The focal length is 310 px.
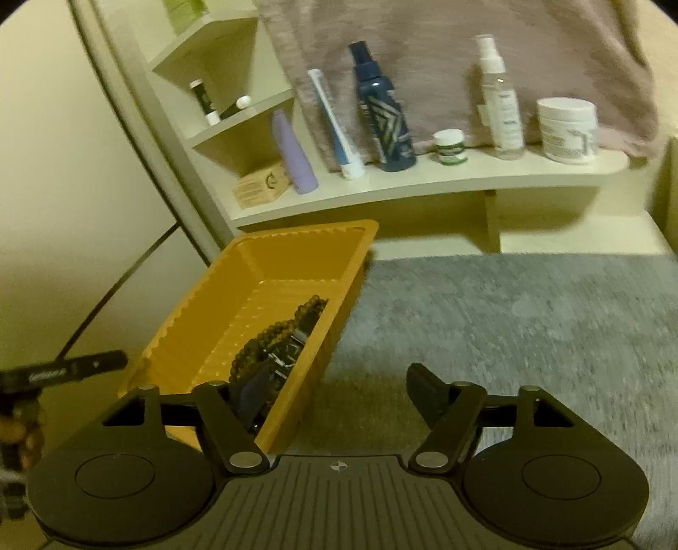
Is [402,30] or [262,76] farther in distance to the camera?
[262,76]

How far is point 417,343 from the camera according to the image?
271mm

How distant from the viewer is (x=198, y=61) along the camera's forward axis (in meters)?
0.325

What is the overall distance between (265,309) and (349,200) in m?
0.167

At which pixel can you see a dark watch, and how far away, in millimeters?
(284, 360), 257 millimeters

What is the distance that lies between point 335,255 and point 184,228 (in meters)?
0.338

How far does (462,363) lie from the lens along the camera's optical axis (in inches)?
9.36

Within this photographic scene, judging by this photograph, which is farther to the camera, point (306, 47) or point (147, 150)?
point (147, 150)

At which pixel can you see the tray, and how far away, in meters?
(204, 304), 0.358 meters

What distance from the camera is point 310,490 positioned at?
4.8 cm

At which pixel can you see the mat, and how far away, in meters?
(509, 322), 0.247 meters

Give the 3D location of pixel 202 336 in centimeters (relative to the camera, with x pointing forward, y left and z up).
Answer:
(35.1, 16.2, -5.4)

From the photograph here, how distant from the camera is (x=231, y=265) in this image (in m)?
0.395

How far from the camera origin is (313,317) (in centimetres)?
29.8

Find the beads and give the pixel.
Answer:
(271, 343)

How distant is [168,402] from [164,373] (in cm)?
27.7

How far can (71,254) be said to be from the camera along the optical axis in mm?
347

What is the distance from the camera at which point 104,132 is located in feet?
1.192

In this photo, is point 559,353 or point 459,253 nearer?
point 559,353

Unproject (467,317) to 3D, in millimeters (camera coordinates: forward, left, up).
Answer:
(269, -117, -24)

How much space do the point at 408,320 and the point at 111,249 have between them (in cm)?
45.5

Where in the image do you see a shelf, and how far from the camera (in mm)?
(424, 182), 286 mm
